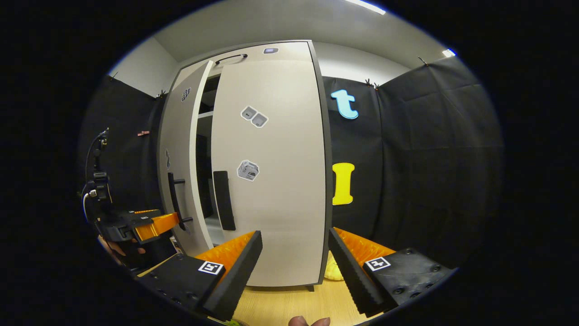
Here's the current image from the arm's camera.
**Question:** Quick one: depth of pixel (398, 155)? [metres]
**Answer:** 0.858 metres

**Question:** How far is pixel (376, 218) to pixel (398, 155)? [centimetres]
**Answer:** 62.2 centimetres

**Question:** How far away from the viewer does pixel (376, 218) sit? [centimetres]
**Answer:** 102.8 centimetres

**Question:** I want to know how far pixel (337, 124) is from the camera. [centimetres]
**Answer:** 102.0 centimetres

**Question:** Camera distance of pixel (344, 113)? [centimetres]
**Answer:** 100.8 centimetres

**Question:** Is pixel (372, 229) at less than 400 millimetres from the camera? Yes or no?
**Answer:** No

